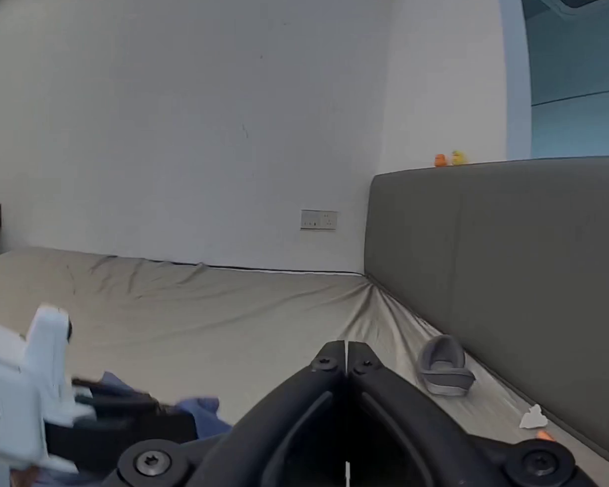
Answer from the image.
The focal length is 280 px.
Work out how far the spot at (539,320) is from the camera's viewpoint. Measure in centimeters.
39.2 cm
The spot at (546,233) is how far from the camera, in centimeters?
39.0 cm
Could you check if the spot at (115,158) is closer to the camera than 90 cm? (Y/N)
N
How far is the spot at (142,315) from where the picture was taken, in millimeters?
755 mm
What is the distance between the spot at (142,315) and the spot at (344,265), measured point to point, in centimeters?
96.3 cm
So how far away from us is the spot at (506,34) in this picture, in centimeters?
49.7 cm
